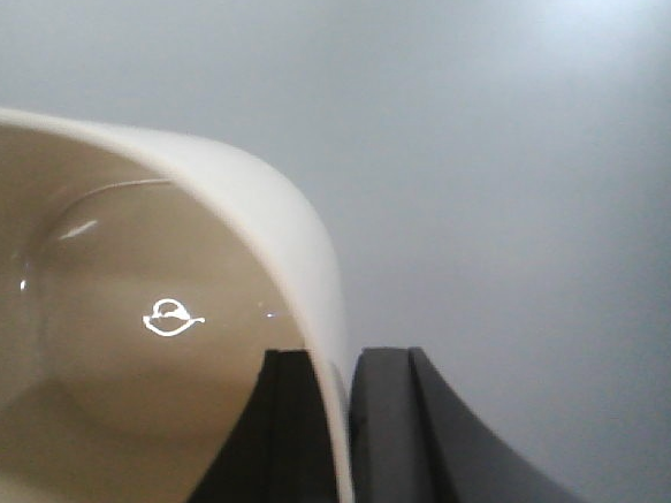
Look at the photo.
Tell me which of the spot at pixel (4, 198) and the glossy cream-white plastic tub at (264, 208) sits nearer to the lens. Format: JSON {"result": "spot at pixel (4, 198)"}
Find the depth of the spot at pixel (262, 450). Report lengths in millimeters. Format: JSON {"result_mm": 83}
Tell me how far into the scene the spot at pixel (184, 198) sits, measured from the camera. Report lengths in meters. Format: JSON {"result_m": 0.167}
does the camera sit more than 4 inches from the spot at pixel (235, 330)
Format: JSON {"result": true}
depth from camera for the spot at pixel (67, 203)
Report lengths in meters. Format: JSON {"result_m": 0.162}
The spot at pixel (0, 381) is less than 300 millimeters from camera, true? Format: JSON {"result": true}
